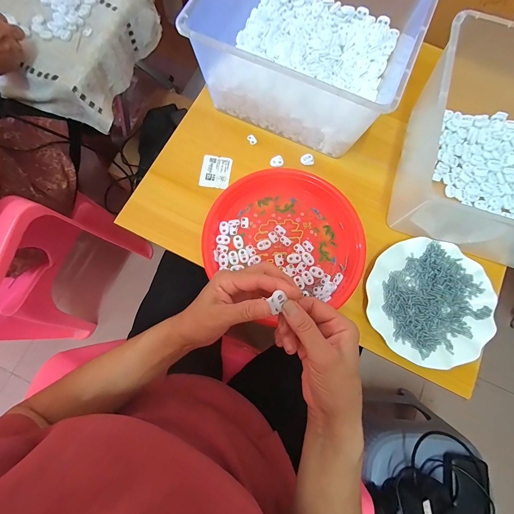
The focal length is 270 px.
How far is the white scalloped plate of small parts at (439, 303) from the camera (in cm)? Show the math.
Opposite edges: (431, 239), (431, 369)
Physical span ≈ 19.8 cm
Span in the image = 369 - 239 = 130 px
Depth = focal length × physical span / span in the image = 270 × 19.8 / 130 = 41.1 cm
